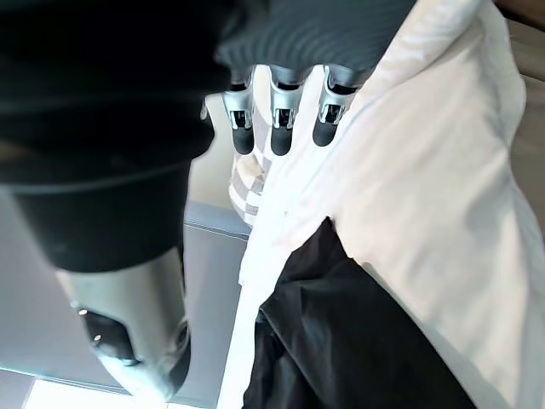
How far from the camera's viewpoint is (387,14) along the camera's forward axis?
2.49 inches

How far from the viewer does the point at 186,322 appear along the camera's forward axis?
80 millimetres

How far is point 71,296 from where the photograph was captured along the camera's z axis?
63mm

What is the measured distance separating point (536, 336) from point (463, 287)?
1.77 inches

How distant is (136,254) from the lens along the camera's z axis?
5.8 centimetres

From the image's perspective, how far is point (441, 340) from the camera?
171 mm

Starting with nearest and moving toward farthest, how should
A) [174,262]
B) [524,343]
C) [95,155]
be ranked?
[95,155]
[174,262]
[524,343]

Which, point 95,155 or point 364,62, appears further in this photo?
point 364,62

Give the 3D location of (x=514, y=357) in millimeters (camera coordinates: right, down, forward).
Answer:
(145, 83, 146)

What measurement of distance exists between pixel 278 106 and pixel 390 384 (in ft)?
0.611

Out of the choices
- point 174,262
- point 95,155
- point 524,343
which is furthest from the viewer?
point 524,343

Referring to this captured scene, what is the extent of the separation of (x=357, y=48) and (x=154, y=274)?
0.083 metres

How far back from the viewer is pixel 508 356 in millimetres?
148

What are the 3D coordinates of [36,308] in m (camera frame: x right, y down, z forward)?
(-1.073, 0.441, 1.191)

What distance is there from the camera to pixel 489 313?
16.3cm

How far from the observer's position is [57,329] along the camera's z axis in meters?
1.208

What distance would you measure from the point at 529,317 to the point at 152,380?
21.0 centimetres

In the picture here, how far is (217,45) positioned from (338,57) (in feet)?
0.136

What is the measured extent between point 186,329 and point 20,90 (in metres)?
0.071

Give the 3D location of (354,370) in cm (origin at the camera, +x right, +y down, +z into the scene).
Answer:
(5.9, 10.3, 17.0)

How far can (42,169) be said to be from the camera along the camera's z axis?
0.044 meters

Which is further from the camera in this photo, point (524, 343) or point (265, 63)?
point (524, 343)
